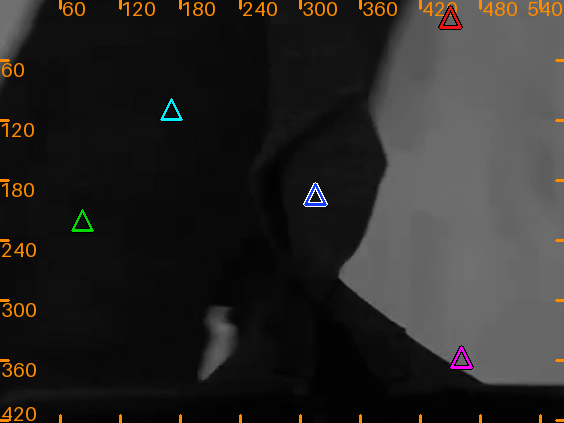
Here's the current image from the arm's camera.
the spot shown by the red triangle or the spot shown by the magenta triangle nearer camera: The spot shown by the magenta triangle.
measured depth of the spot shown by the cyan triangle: 22.2 cm.
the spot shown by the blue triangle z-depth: 10.9 cm.
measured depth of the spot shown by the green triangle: 20.2 cm.
